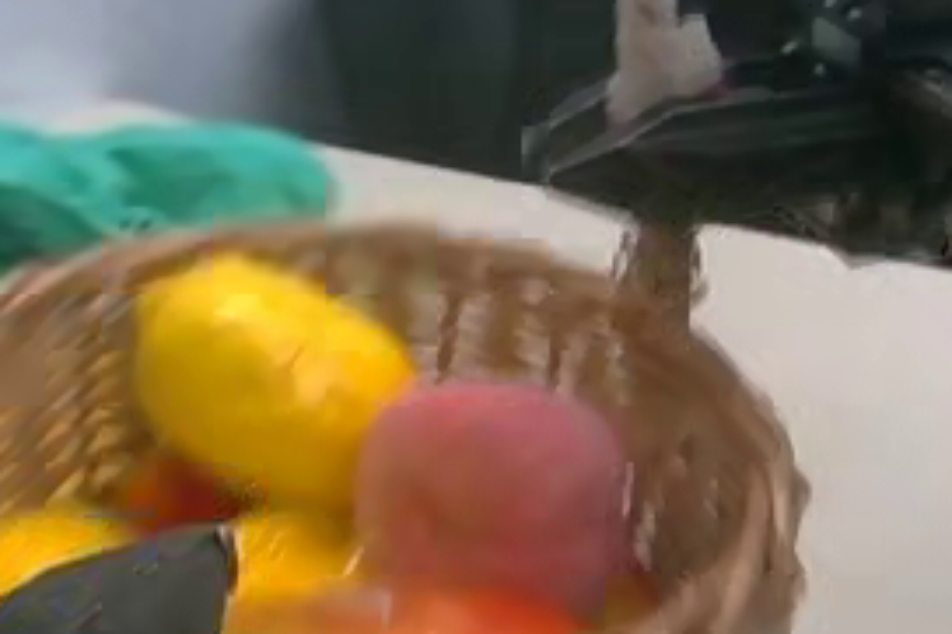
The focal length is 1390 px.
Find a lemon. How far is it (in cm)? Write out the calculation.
Location: (264, 376)
Edge pixels: (210, 470), (304, 282)
Span in pixels = sqrt((304 - 210)^2 + (470 - 282)^2) = 210 px
Real span: about 5.4 cm
Distance from the camera = focal length * real span / span in pixels = 1390 * 5.4 / 210 = 35.7 cm
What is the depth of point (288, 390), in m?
0.34
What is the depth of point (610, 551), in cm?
31.1
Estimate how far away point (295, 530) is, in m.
0.34
